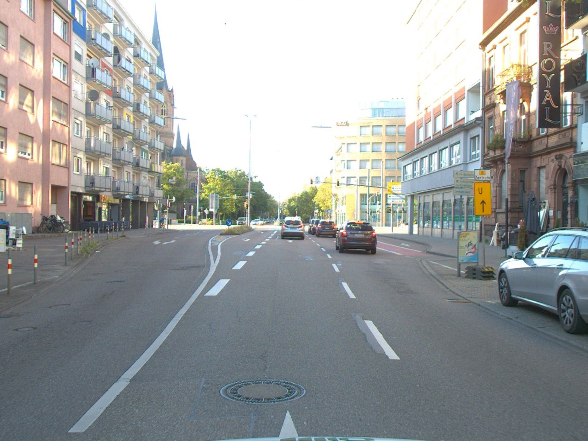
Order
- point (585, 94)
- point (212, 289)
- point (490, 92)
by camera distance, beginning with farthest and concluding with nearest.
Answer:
point (490, 92) → point (585, 94) → point (212, 289)

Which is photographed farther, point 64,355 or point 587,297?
point 587,297

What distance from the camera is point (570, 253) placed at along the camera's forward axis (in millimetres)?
9219

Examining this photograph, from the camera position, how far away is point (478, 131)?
134 ft

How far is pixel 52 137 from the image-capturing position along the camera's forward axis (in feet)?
133

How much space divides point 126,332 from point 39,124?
35.3m

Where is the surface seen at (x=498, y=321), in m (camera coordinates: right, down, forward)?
(3.35, 1.58, 9.70)

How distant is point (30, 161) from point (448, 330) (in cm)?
3563

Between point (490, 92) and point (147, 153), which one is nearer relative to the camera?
point (490, 92)

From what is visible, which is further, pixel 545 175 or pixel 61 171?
pixel 61 171

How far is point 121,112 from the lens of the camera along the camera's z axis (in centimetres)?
5944

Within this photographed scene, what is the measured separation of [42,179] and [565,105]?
106ft

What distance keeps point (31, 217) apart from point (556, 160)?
29830 millimetres

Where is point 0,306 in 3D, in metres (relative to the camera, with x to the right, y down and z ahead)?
(-5.56, 1.56, 11.28)

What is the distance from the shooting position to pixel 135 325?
888cm

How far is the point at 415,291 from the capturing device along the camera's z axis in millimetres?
13676

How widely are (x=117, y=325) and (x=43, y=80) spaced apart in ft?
118

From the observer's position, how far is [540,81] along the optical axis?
1067 inches

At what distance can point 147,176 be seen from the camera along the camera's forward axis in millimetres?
70083

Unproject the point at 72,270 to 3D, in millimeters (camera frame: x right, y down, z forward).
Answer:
(-6864, 1469, 18396)

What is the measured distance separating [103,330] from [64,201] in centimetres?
3831

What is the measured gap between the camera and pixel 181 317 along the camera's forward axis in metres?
9.50

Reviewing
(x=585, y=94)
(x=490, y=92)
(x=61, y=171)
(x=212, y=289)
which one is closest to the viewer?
(x=212, y=289)
